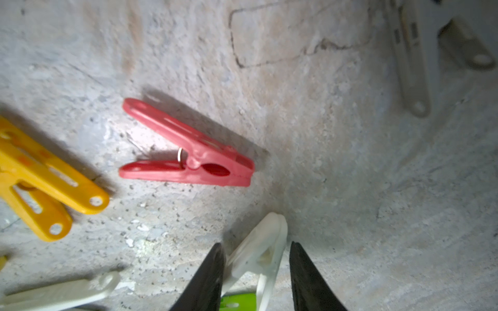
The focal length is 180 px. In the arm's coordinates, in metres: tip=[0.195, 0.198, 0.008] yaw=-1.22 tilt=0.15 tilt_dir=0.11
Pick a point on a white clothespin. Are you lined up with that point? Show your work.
White clothespin: at (261, 252)
Going straight down, the gripper lands at: (254, 253)
Offset right in the picture ≈ 0.004 m
Offset up in the picture ≈ 0.002 m
Picture right, in the arm's axes = (cos(yaw), sin(yaw)) = (cos(-1.22), sin(-1.22)) = (0.344, -0.939)
Picture up, in the arm's axes = (-sin(yaw), cos(yaw)) = (0.939, 0.344)
Move = offset right · picture right + offset up · picture up = 0.004 · (0.344, -0.939) + 0.002 · (0.939, 0.344) = (0.003, -0.003) m
Goal = tip + move = (0.195, 0.198) + (0.003, -0.003) = (0.198, 0.195) m
Distance to move = √(0.003² + (-0.003)²) = 0.004 m
Lined up (within 0.02 m)? 0.004 < 0.02, so yes
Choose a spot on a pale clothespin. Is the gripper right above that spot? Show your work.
Pale clothespin: at (412, 54)
Going straight down, the gripper lands at: (254, 253)
Offset right in the picture ≈ 0.062 m
Offset up in the picture ≈ 0.091 m
Picture right, in the arm's axes = (cos(yaw), sin(yaw)) = (cos(-1.22), sin(-1.22)) = (0.344, -0.939)
Picture up, in the arm's axes = (-sin(yaw), cos(yaw)) = (0.939, 0.344)
Move = offset right · picture right + offset up · picture up = 0.062 · (0.344, -0.939) + 0.091 · (0.939, 0.344) = (0.107, -0.027) m
Goal = tip + move = (0.195, 0.198) + (0.107, -0.027) = (0.302, 0.171) m
Distance to move = √(0.107² + (-0.027)²) = 0.110 m
Lined up (within 0.02 m)? 0.110 ≥ 0.02, so no
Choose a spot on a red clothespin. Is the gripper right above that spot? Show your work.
Red clothespin: at (194, 158)
Going straight down, the gripper lands at: (254, 253)
Offset right in the picture ≈ -0.025 m
Offset up in the picture ≈ 0.054 m
Picture right, in the arm's axes = (cos(yaw), sin(yaw)) = (cos(-1.22), sin(-1.22)) = (0.344, -0.939)
Picture up, in the arm's axes = (-sin(yaw), cos(yaw)) = (0.939, 0.344)
Move = offset right · picture right + offset up · picture up = -0.025 · (0.344, -0.939) + 0.054 · (0.939, 0.344) = (0.042, 0.042) m
Goal = tip + move = (0.195, 0.198) + (0.042, 0.042) = (0.237, 0.240) m
Distance to move = √(0.042² + 0.042²) = 0.059 m
Lined up (within 0.02 m)? 0.059 ≥ 0.02, so no
